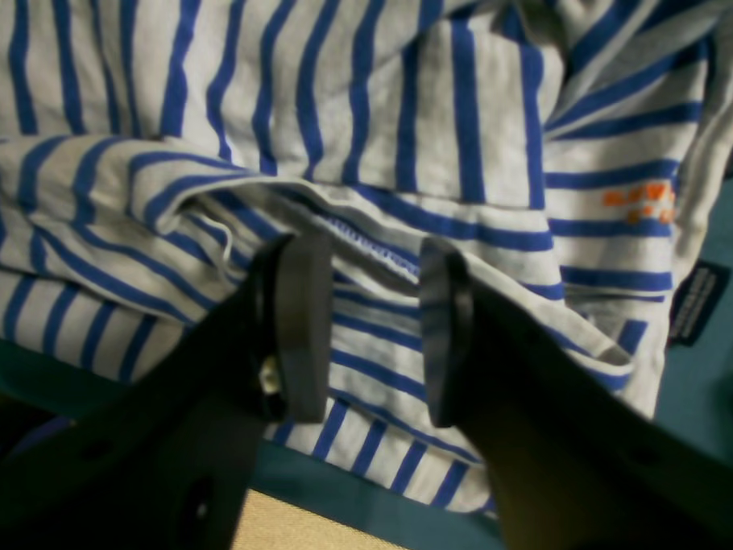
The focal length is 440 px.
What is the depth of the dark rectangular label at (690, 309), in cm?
16.3
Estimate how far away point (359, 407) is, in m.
0.179
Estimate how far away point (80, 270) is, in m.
0.168
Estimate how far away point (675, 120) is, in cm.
13.5
